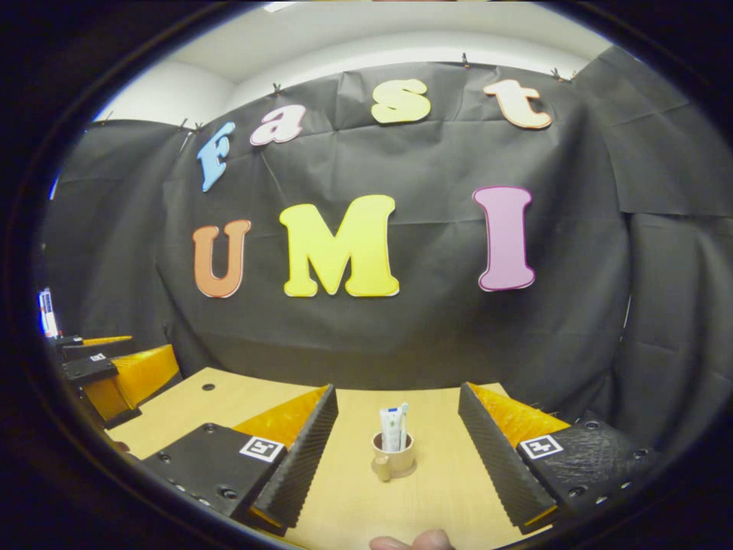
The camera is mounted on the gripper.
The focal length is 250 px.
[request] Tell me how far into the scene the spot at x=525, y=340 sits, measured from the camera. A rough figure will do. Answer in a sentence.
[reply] Its depth is about 649 millimeters.
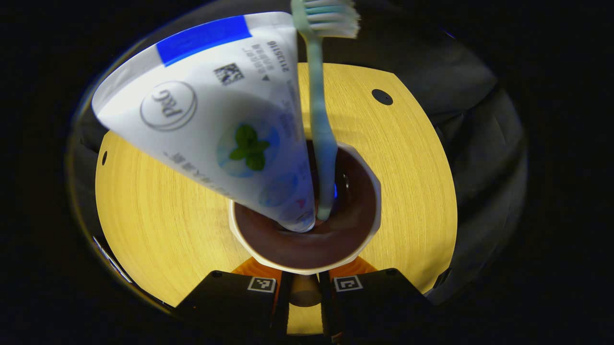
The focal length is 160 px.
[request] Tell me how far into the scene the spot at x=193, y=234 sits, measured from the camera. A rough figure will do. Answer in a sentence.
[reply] Its depth is about 183 millimeters.
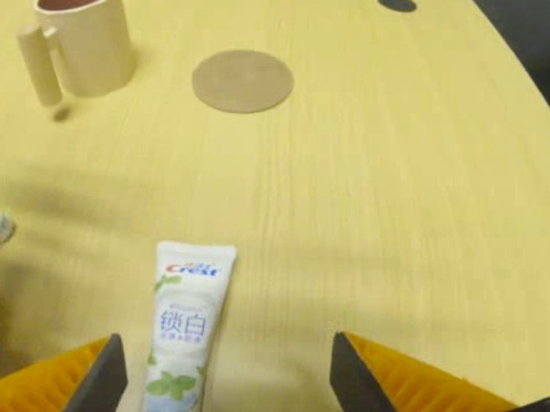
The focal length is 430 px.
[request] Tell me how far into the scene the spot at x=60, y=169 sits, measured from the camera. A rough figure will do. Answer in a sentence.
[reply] Its depth is about 294 millimeters.
